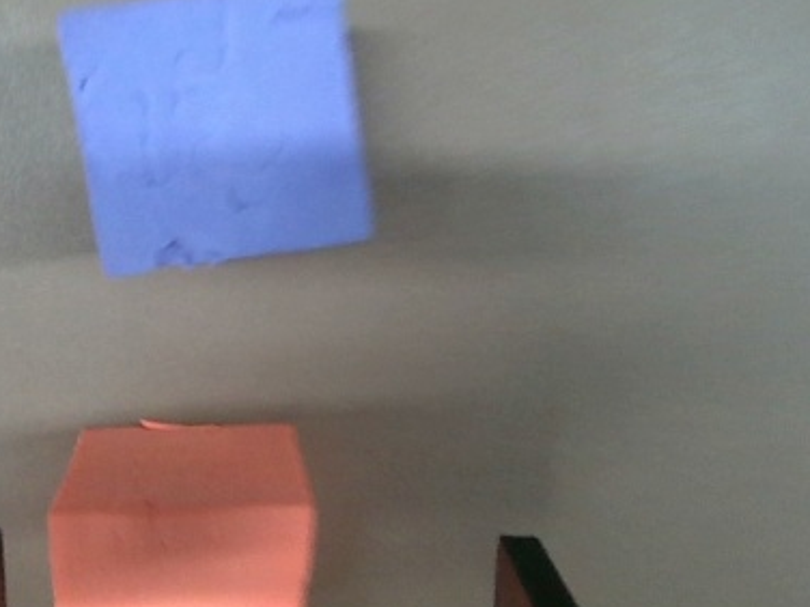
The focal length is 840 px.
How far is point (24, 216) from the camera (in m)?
0.24
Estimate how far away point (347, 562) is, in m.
0.26
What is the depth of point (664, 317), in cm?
26.6
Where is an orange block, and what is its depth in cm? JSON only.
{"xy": [179, 526], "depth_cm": 19.7}
